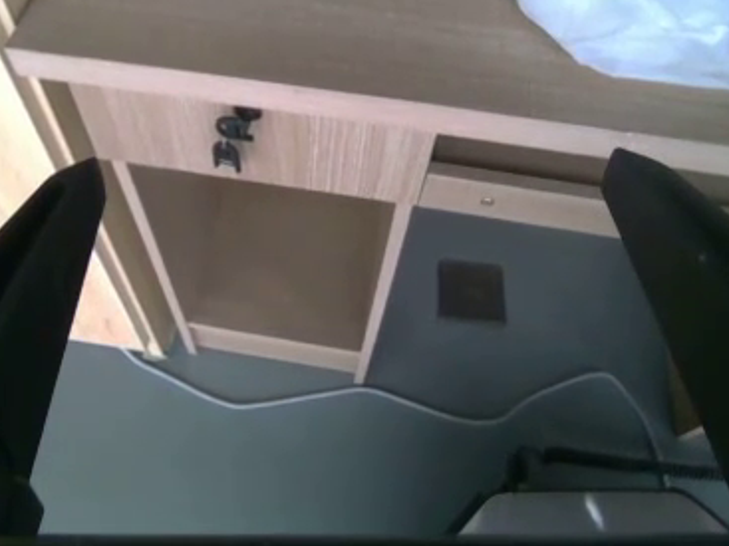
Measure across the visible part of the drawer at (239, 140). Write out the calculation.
Actual size ≈ 28.7 cm
Opposite edges: (82, 116), (423, 168)
Size in pixels = √((423 − 82)² + (168 − 116)²) = 345 px
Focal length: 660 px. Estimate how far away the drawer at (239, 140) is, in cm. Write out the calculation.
Depth = focal length × actual size ÷ size in pixels = 660 × 28.7 ÷ 345 = 54.9 cm
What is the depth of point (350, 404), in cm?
105.6
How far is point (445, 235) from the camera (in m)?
1.232
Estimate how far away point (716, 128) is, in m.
0.443
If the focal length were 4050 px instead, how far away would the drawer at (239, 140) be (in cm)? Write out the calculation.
Depth = focal length × actual size ÷ size in pixels = 4050 × 28.7 ÷ 345 = 336.9 cm
